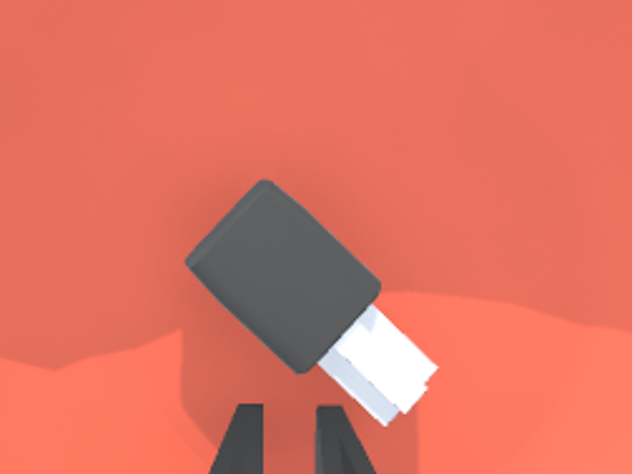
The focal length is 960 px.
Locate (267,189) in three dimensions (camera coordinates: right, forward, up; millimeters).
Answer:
(-7, 133, 7)

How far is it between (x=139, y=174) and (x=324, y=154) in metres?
0.029

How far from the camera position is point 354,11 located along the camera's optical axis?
0.147 meters

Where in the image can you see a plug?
(309,299)

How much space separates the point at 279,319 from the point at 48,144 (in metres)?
0.042

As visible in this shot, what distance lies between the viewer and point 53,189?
138 millimetres

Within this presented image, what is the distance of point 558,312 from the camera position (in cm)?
15.8

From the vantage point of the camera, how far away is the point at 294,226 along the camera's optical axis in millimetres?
134

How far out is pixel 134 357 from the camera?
0.475 feet

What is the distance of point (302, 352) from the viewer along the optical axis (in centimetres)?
13.6

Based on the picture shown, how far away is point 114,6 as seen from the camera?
0.133 metres

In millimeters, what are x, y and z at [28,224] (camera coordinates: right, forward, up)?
(-41, 136, 2)

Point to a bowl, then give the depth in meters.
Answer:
(405,11), 0.148 meters

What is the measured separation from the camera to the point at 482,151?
0.154 m
